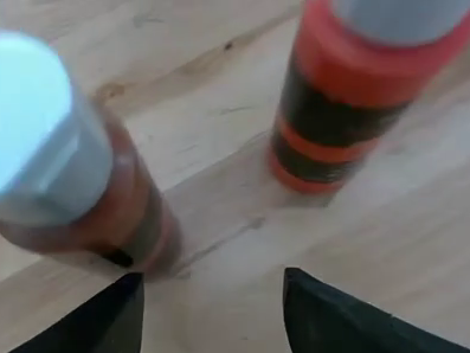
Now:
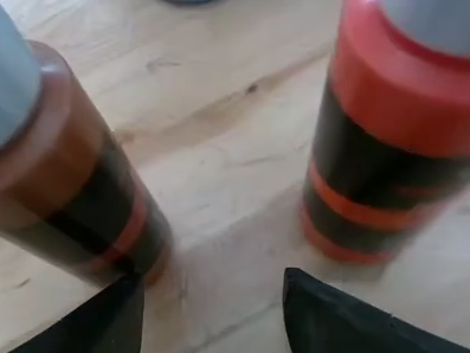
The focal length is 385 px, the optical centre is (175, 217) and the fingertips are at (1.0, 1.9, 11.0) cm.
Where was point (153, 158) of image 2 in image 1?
[141, 108]
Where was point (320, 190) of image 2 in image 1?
[288, 132]
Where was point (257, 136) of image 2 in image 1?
[233, 89]
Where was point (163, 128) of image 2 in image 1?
[150, 81]
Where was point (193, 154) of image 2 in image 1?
[178, 105]
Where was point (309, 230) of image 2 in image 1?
[277, 168]
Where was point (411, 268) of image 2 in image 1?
[354, 195]
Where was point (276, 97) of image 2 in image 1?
[250, 54]
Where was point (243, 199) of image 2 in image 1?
[222, 143]
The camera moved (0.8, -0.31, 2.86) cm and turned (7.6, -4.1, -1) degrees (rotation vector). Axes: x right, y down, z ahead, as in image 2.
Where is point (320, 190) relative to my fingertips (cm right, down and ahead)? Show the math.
In image 1: (288, 132)
Lens distortion: small
Without the rotation = (288, 132) rotated by (-7.6, 4.1, 1) degrees = (317, 185)
Shift in y = 185 - 190 = -5 px, too small to triangulate
Depth: about 9.5 cm
Right of the camera = (x - centre x) * depth / focal length = (320 - 175) * 9.5 / 385 = 3.6 cm
Down from the camera = (y - centre y) * depth / focal length = (190 - 217) * 9.5 / 385 = -0.7 cm
From the fingertips = (right, down, depth) - fingertips = (3.6, -0.7, 9.5) - (1.0, 1.9, 11.0) = (2.6, -2.6, -1.5) cm
Between the fingers? no
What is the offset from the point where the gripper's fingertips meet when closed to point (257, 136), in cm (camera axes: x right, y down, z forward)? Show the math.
In image 1: (233, 89)
Lens distortion: small
Without the rotation = (233, 89) rotated by (-7.6, 4.1, 1) degrees = (261, 144)
Shift in y = 144 - 136 = 8 px, too small to triangulate
Depth: about 14.9 cm
Right of the camera = (x - centre x) * depth / focal length = (257 - 175) * 14.9 / 385 = 3.2 cm
Down from the camera = (y - centre y) * depth / focal length = (136 - 217) * 14.9 / 385 = -3.1 cm
From the fingertips = (right, down, depth) - fingertips = (3.2, -3.1, 14.9) - (1.0, 1.9, 11.0) = (2.2, -5.0, 3.9) cm
Between the fingers? no
